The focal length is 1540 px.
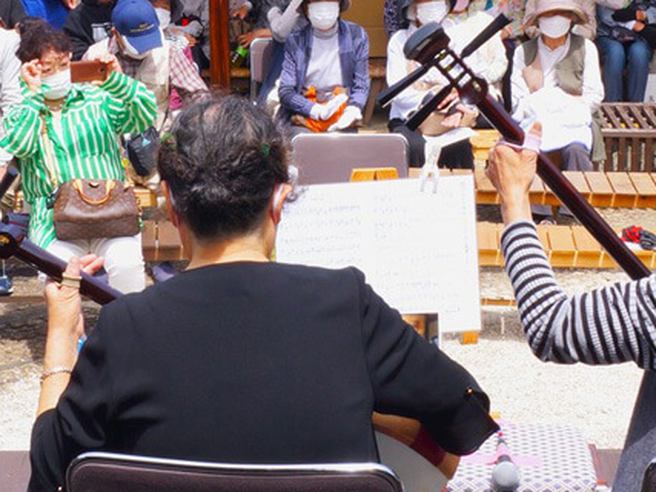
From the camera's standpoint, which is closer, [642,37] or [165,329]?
[165,329]

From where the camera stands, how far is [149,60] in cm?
748

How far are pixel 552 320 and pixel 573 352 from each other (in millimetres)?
63

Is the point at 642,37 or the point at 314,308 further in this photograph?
the point at 642,37

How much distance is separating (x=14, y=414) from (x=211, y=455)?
362 cm

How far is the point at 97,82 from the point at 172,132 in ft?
11.9

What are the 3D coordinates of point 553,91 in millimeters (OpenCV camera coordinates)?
(1184, -809, 8010)

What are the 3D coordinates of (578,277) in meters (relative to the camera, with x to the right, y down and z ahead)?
(1.21, 0.15, 7.43)

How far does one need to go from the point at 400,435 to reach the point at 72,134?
3.61 m

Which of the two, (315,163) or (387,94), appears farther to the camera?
(315,163)

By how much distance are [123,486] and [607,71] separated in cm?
813

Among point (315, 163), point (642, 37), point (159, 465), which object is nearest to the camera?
point (159, 465)

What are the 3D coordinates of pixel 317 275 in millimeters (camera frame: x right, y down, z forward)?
(-16, 46, 2380)

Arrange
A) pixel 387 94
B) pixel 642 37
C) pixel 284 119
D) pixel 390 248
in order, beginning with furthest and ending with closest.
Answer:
1. pixel 642 37
2. pixel 284 119
3. pixel 390 248
4. pixel 387 94

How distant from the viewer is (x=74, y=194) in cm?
590

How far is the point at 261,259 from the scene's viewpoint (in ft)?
8.03

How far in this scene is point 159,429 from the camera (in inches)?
92.0

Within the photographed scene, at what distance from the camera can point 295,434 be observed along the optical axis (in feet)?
7.62

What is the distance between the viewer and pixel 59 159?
19.6ft

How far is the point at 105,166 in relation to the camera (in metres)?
6.06

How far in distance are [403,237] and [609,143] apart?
5.24 metres

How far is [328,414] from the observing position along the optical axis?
7.65ft

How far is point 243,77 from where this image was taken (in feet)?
35.4
